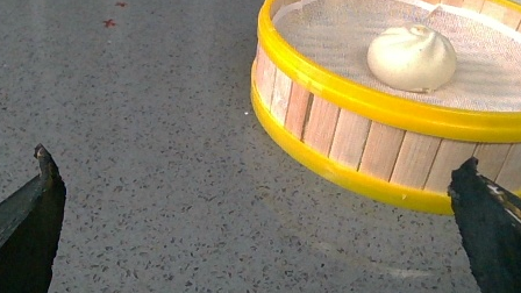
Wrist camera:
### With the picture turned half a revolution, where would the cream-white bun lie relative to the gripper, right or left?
Left

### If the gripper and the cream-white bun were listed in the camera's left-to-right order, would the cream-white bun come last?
Yes

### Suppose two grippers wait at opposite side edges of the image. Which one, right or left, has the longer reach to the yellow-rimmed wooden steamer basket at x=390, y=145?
Left

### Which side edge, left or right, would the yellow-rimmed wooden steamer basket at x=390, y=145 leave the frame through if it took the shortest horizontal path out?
Right

